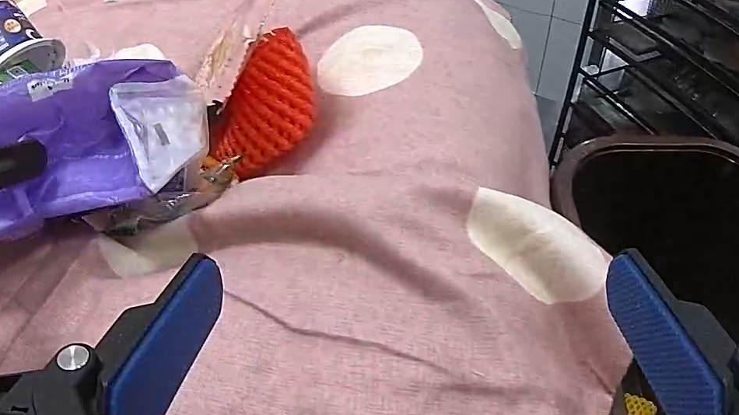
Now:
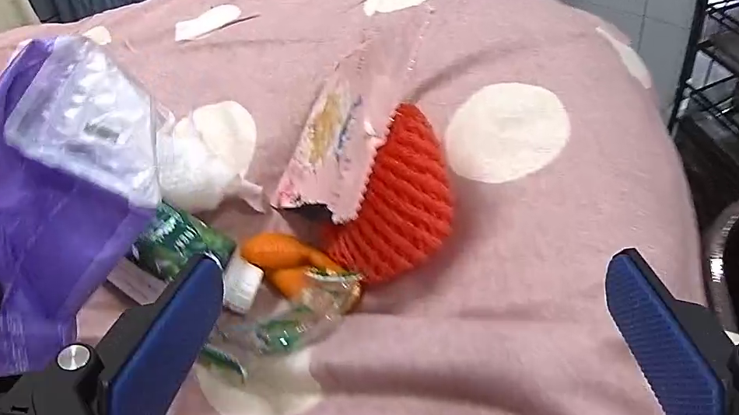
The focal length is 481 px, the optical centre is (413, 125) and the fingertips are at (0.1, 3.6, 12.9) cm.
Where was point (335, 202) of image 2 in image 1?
[217, 92]
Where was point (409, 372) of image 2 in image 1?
[261, 219]
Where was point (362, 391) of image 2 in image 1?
[228, 241]
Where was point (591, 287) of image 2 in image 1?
[419, 162]
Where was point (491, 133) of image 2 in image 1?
[354, 61]
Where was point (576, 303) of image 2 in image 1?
[405, 172]
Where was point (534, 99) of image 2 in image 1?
[395, 37]
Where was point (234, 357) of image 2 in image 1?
[131, 225]
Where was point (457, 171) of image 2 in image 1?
[324, 88]
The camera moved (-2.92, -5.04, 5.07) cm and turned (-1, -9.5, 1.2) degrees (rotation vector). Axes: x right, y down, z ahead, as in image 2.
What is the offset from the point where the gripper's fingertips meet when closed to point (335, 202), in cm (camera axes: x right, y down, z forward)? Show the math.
In image 1: (217, 92)
Lens distortion: small
With the camera's turn undone = (217, 92) rotated by (1, 9.5, -1.2) degrees = (304, 89)
Parallax in y = 89 − 202 = -113 px
Pixels from centre = 89 − 125 = -36 px
Depth = (focal length × move down − pixels from centre × move ahead) ÷ parallax = (481 × (-5.04) − (-36) × 5.07) ÷ (-113) = (-2424.24 − (-182.52)) ÷ (-113) = -2241.72 ÷ (-113) = 19.8 cm
Right of the camera = (x − centre x) × depth ÷ focal length = (335 − 413) × 19.8 ÷ 481 = -3.2 cm
Down from the camera = (y − centre y) × depth ÷ focal length = (202 − 125) × 19.8 ÷ 481 = 3.2 cm
Offset = (right, down, depth) − fingertips = (-3.2, 3.2, 19.8) − (0.1, 3.6, 12.9) = (-3.3, -0.4, 6.9) cm
Would closing now pinch that exact spot? no
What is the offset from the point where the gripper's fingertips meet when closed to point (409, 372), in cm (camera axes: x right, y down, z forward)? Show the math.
In image 1: (261, 219)
Lens distortion: too large to triangulate
Depth ≈ 15.3 cm
Right of the camera ≈ -0.1 cm
Down from the camera ≈ 8.7 cm
Offset = (right, down, depth) − fingertips = (-0.1, 8.7, 15.3) − (0.1, 3.6, 12.9) = (-0.2, 5.1, 2.4) cm
Would closing now pinch that exact spot? no
